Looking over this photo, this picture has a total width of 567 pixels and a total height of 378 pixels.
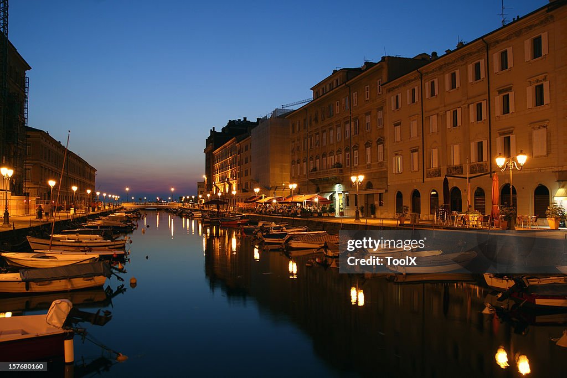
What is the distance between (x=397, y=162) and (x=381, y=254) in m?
22.1

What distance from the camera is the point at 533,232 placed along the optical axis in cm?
2136

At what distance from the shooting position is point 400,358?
11688 millimetres

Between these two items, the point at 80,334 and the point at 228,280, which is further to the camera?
the point at 228,280

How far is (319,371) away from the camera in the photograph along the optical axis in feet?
36.7

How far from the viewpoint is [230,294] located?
20.6m

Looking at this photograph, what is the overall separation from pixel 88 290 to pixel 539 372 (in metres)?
18.5

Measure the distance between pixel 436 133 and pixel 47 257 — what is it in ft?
109

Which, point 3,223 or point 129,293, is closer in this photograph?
point 129,293

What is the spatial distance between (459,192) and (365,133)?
17.4 meters

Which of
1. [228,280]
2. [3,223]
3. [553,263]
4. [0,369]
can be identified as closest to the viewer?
[0,369]

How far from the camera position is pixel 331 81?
6134 centimetres

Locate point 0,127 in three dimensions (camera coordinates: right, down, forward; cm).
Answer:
(-3685, -808, 5516)

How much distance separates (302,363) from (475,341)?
218 inches

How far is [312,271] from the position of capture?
2573cm

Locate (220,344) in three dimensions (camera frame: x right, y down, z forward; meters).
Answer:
(-2.01, 4.93, 13.41)

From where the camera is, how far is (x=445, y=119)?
38.7 meters

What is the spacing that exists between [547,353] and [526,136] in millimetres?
22300

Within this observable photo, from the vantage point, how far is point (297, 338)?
44.9ft

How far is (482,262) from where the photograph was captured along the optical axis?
74.7 ft

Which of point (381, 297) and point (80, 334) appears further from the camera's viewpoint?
point (381, 297)

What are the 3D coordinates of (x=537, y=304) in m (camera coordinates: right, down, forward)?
(9.36, 4.24, 15.56)

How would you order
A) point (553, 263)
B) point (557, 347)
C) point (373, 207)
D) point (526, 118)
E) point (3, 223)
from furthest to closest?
point (373, 207)
point (3, 223)
point (526, 118)
point (553, 263)
point (557, 347)
